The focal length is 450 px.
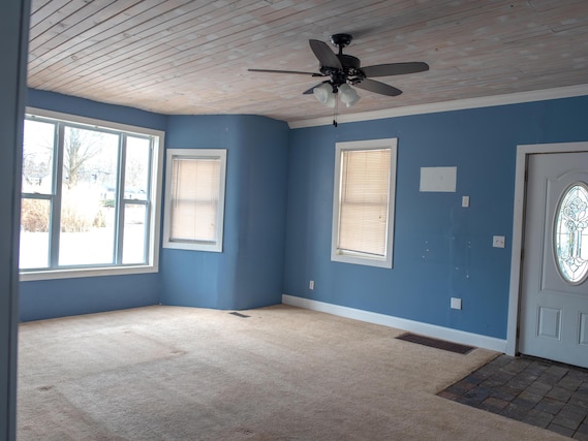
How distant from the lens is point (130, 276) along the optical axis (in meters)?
5.75

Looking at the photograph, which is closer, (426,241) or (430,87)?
(430,87)

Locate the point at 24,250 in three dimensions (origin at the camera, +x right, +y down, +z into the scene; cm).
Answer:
(-293, 33, 498)

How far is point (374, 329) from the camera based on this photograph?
511 centimetres

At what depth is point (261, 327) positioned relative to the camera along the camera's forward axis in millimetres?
5053

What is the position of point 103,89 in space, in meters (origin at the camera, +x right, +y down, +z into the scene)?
(-2.02, -1.40, 4.84)

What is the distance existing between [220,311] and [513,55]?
4.28 metres

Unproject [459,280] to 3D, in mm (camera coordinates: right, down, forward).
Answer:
(1751, 634, 4728)

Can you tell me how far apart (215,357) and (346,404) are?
1.37 meters

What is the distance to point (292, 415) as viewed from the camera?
2931 mm

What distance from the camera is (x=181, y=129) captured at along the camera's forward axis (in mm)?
6023

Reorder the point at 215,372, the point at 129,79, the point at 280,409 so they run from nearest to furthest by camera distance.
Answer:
the point at 280,409
the point at 215,372
the point at 129,79

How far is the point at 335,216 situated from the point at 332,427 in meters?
3.34

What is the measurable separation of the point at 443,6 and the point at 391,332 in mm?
3523

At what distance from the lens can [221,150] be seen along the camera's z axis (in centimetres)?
589

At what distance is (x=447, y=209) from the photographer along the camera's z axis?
15.8ft

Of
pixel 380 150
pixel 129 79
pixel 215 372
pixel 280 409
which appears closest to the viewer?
pixel 280 409

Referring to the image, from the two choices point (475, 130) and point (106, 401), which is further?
point (475, 130)

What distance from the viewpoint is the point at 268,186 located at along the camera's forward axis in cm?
617

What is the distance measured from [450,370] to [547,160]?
2174 millimetres

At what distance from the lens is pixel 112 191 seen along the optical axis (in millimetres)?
5647

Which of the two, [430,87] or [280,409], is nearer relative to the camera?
[280,409]

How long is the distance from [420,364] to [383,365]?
0.34m
